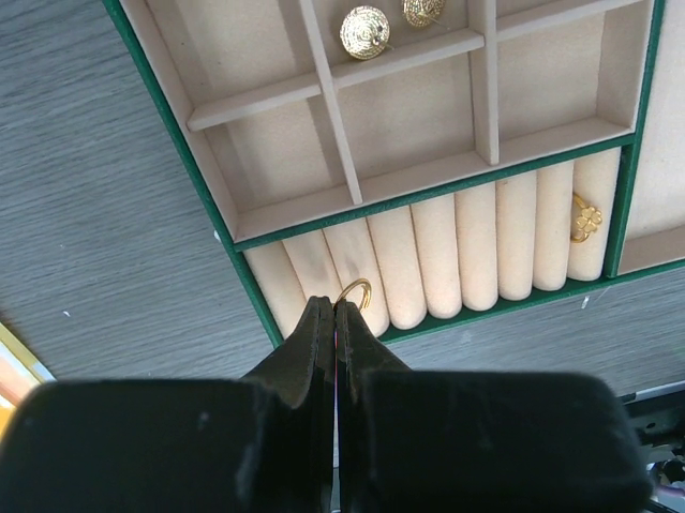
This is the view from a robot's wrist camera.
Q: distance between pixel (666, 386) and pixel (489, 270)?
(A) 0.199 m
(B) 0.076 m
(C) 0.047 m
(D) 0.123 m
A
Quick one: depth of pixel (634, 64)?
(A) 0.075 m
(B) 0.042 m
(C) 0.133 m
C
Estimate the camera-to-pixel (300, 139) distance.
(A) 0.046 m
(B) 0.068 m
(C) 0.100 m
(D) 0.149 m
D
